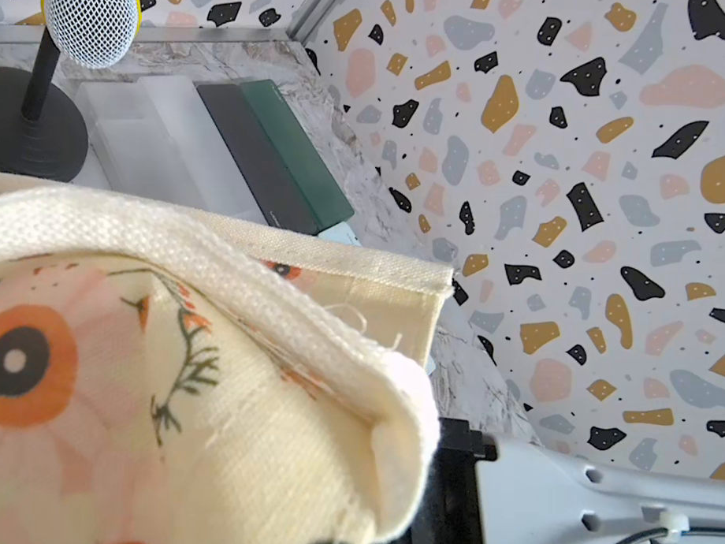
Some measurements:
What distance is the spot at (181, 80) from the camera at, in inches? 22.4
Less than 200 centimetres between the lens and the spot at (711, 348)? yes
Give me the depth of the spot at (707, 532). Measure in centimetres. 22.5
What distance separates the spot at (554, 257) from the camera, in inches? 31.8
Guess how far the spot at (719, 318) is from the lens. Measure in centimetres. 75.5
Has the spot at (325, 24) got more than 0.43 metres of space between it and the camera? yes
